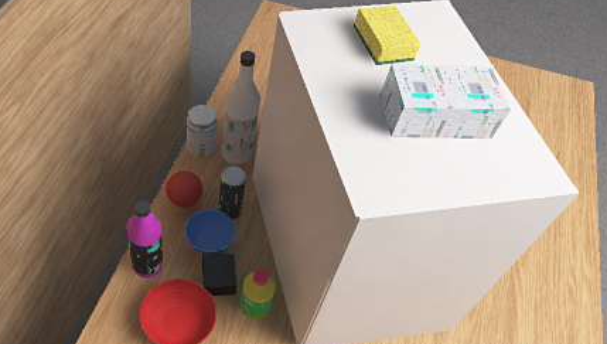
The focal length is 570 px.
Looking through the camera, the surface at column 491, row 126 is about 89 cm away.
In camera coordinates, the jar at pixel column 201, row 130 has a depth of 131 cm.
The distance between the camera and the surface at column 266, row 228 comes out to 128 cm.
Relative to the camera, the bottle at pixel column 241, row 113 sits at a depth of 126 cm.
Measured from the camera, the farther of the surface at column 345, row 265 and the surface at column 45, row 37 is the surface at column 45, row 37.
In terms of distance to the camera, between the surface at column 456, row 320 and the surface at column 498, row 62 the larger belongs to the surface at column 498, row 62.
